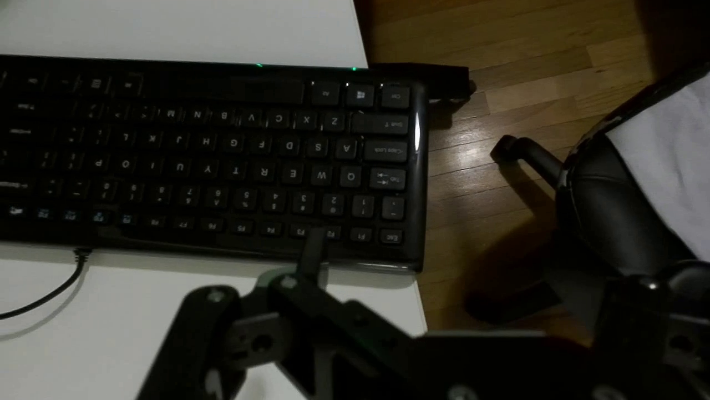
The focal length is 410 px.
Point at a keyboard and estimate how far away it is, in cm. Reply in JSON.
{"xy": [183, 157], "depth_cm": 27.3}
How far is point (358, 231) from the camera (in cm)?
25.8
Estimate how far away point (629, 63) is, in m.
1.04
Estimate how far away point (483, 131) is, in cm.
104.8
